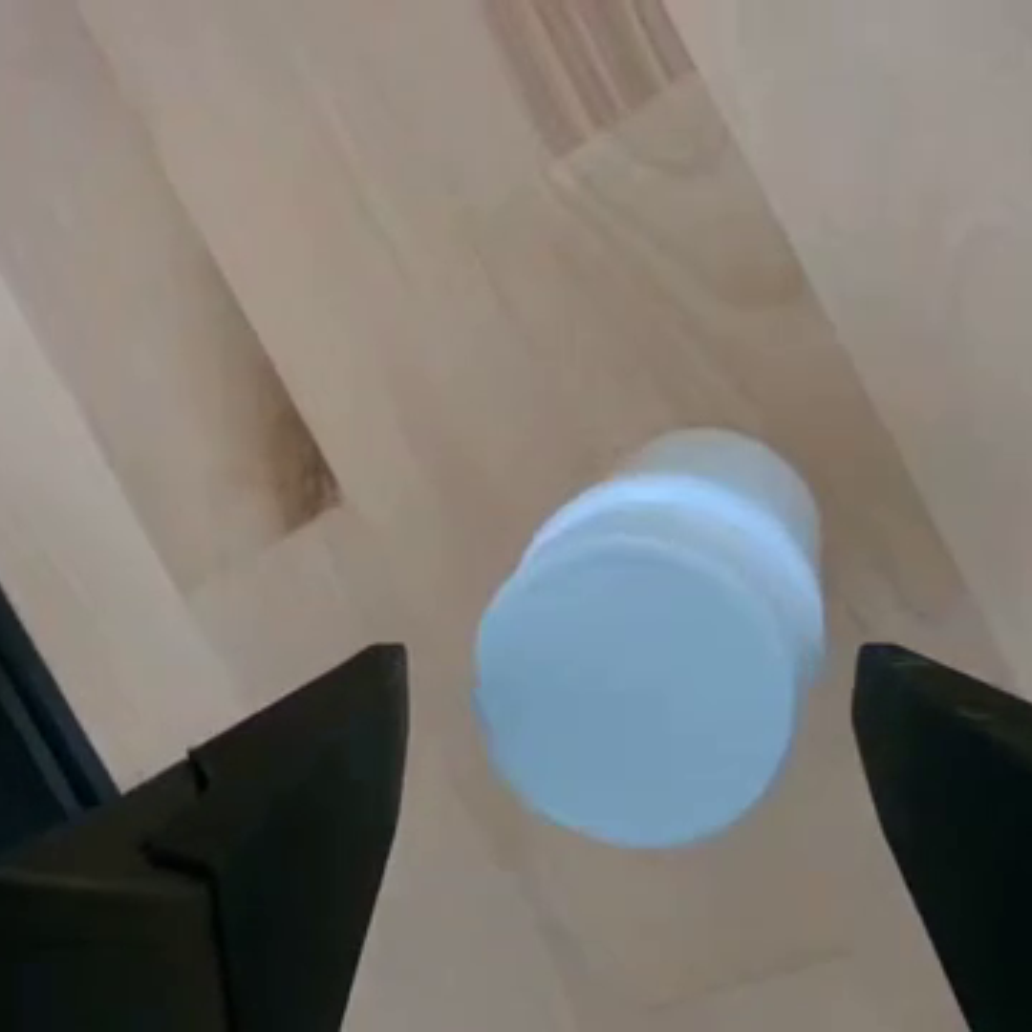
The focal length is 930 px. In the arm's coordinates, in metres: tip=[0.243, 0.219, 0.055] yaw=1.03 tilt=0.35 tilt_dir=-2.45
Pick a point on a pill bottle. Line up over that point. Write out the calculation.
Pill bottle: pixel (655, 669)
Spot straight below the gripper: (627, 678)
Gap right in the picture ≈ 0.006 m
Gap up in the picture ≈ 0.007 m
Picture right, in the arm's axes = (cos(yaw), sin(yaw)) = (cos(1.03), sin(1.03)) = (0.515, 0.857)
Picture up, in the arm's axes = (-sin(yaw), cos(yaw)) = (-0.857, 0.515)
Move = gap right × picture right + gap up × picture up = 0.006 × (0.515, 0.857) + 0.007 × (-0.857, 0.515) = (-0.003, 0.009) m
Target = tip + move = (0.243, 0.219) + (-0.003, 0.009) = (0.240, 0.228) m
Length of the move = √((-0.003)² + 0.009²) = 0.009 m
Already lined up (within 0.02 m)? 0.009 < 0.02, so yes
